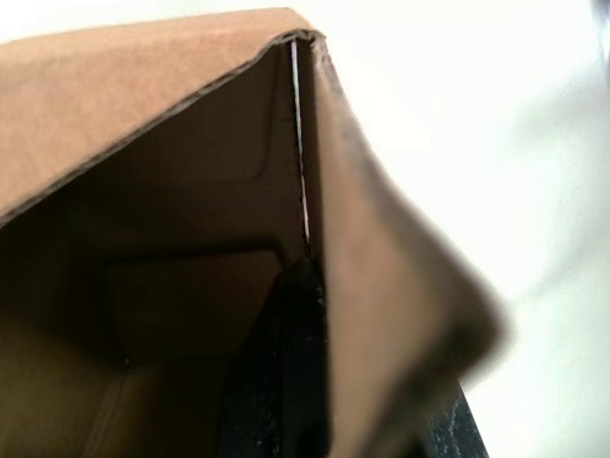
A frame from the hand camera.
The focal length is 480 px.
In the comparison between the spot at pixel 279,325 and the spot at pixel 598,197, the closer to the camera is the spot at pixel 279,325.
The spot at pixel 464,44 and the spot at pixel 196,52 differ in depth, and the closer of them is the spot at pixel 196,52.
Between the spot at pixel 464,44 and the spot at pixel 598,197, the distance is 4 inches.
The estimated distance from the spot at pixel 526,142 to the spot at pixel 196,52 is 9 inches.
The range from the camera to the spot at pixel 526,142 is 10 inches.
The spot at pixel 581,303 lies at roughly 9 inches from the camera.
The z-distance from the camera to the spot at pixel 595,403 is 9 inches.
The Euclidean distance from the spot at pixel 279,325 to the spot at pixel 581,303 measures 8 inches.
